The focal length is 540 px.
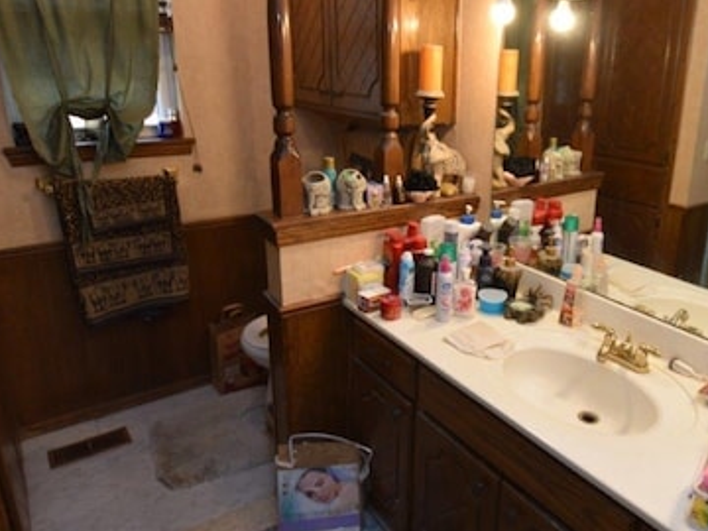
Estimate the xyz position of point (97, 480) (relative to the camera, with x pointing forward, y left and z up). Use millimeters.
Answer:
(2421, 961, -830)

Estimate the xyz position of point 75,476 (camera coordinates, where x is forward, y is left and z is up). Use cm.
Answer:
(245, 105, -82)

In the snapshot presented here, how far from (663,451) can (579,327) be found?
1.84 feet

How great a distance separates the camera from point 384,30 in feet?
5.92

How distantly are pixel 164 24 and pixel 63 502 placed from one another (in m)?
1.95

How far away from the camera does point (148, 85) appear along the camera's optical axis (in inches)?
95.2

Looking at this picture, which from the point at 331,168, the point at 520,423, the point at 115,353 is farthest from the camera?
the point at 115,353

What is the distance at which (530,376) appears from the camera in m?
1.53

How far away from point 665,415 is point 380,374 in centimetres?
89

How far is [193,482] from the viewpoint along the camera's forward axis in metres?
2.34

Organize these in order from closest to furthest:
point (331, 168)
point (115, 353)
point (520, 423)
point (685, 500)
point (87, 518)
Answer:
1. point (685, 500)
2. point (520, 423)
3. point (331, 168)
4. point (87, 518)
5. point (115, 353)

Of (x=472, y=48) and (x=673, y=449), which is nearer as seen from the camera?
(x=673, y=449)

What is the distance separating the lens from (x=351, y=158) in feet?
9.47

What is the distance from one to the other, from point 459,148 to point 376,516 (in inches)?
55.9

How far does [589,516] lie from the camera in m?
1.09

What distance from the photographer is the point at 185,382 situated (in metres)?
2.96

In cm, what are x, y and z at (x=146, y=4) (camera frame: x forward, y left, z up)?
(234, 82, 107)

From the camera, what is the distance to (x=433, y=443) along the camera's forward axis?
1584mm

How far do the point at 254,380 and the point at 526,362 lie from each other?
1732 mm

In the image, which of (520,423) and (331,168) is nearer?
(520,423)

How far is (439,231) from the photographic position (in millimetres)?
1913

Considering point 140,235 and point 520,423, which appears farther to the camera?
point 140,235

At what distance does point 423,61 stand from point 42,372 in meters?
2.11
